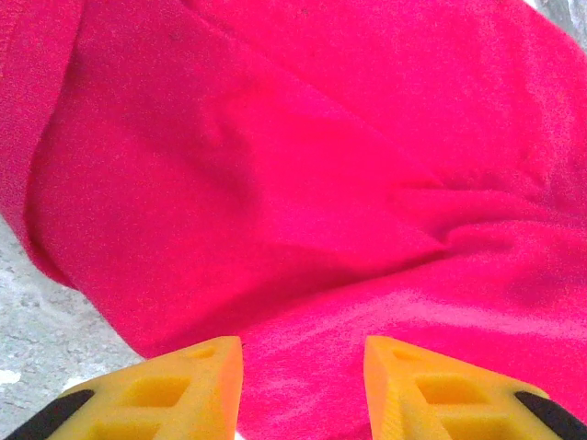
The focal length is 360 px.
**Question:** What's the distance from my viewpoint to the spot at column 237, row 135?
**Answer:** about 14.5 cm

**Question:** Estimate the camera's range to the spot at column 429, row 322.
**Answer:** about 16.8 cm

**Question:** How far off is the spot at column 109, row 413 from whoever took this picture?
**Answer:** about 5.8 cm

**Question:** Let me know the depth of the spot at column 557, row 83.
**Answer:** about 22.2 cm

